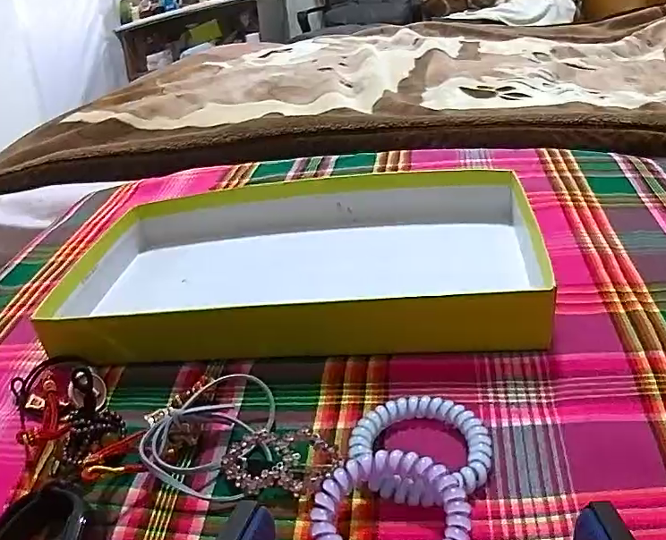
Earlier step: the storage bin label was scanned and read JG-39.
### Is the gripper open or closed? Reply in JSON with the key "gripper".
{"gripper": "open"}

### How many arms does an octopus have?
An octopus has eight arms.

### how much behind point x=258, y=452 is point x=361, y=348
5.0 centimeters.

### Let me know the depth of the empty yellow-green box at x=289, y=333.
25.5 centimeters.

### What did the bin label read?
JG-39

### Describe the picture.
An empty yellow-green box with a white inside sits on a colorful plaid cloth, with coiled bands, beaded bracelets and cords in front of it and a brown and cream blanket behind.

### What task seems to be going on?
Putting bracelets and bands into a box

